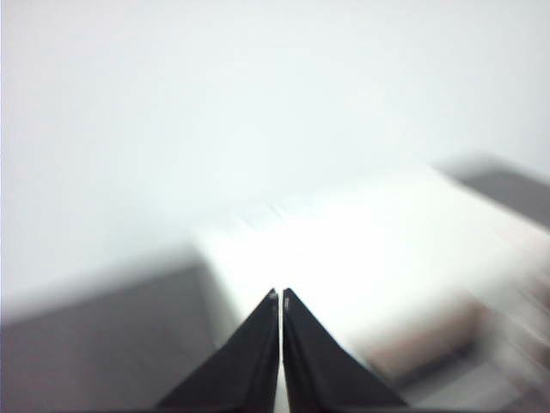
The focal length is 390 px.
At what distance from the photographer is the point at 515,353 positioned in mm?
494

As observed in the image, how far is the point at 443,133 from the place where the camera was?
927 mm

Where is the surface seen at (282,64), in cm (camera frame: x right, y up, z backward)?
(0.1, 25.1, -69.0)

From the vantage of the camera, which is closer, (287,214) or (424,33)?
(287,214)

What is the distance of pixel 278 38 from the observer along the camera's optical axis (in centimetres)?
66.8

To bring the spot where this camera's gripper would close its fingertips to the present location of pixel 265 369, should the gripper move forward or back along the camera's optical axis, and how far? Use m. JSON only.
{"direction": "back", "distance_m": 0.051}

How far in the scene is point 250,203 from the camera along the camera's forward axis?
2.589ft

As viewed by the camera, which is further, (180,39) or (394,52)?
(394,52)

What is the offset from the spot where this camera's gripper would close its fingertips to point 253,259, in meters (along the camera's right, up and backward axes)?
(-0.030, -0.029, -0.279)

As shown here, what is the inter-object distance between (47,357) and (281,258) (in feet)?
1.32

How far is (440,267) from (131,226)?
540 millimetres

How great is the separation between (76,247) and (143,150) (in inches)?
8.29

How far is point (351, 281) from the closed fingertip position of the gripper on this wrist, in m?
0.26

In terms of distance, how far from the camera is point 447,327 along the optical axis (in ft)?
1.12

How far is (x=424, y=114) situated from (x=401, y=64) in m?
0.14

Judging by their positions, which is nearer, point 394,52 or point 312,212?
point 312,212

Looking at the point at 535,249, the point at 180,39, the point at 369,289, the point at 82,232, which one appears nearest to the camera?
the point at 369,289

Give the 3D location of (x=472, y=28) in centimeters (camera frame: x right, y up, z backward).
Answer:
(40.1, 37.5, -82.4)

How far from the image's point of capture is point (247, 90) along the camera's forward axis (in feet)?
2.25

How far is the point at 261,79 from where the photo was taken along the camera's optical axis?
2.256 feet

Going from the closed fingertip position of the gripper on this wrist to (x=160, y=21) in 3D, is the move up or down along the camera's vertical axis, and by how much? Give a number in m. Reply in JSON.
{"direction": "up", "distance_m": 0.302}

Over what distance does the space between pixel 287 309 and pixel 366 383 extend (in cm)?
3.5

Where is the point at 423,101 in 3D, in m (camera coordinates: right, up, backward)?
(0.309, 0.231, -0.856)

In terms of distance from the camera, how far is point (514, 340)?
0.48 meters

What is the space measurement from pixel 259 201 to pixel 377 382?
2.390ft

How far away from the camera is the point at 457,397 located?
1.577 feet

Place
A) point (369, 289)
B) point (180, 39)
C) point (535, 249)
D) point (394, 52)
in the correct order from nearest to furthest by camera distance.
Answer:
point (369, 289), point (535, 249), point (180, 39), point (394, 52)
